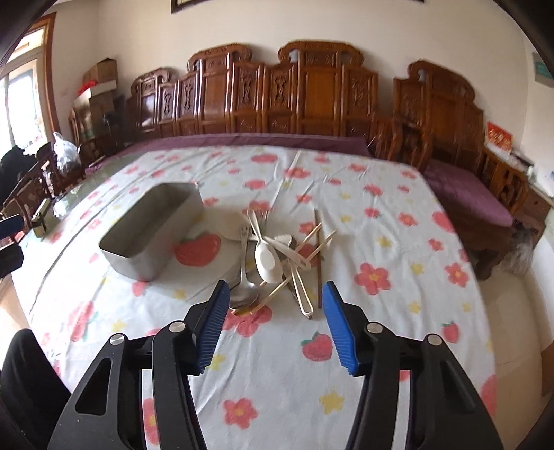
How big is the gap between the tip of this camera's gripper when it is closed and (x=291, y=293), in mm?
144

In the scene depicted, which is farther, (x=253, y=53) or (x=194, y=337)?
(x=253, y=53)

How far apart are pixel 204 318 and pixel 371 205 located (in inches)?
16.22

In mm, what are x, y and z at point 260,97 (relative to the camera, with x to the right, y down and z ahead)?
(-95, -857, 1150)

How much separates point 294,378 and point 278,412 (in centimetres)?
4.2

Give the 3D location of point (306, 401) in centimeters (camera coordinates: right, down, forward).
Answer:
(3.0, 16.6, 16.3)

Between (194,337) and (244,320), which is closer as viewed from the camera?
(194,337)

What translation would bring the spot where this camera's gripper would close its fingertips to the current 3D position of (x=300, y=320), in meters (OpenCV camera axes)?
(0.028, 0.066, 0.107)

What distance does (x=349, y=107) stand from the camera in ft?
3.416

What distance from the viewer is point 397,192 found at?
45.4cm

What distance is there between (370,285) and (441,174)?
0.886m

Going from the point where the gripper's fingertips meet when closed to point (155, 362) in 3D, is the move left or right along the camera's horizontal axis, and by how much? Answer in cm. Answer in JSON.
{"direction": "left", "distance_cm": 4.2}

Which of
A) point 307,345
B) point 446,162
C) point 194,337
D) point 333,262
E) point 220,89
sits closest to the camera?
point 194,337

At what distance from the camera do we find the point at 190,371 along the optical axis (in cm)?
6.2

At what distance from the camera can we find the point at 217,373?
0.186m

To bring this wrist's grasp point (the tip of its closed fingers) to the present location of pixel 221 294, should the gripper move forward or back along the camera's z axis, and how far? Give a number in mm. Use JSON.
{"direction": "back", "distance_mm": 24}

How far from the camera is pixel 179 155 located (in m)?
0.695

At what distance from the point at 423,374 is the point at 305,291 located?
0.222 m

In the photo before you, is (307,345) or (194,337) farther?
(307,345)

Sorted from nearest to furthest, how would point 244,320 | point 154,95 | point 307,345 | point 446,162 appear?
point 307,345, point 244,320, point 446,162, point 154,95

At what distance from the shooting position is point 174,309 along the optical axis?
0.802 ft

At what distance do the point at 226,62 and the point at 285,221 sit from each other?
1.369 m

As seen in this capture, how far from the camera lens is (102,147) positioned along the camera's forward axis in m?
1.292

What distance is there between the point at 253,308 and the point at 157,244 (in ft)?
0.546

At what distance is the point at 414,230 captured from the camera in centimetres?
34.8

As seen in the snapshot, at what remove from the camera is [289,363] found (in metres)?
0.196

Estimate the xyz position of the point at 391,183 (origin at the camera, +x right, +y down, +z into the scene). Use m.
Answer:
(0.301, -0.129, 0.489)
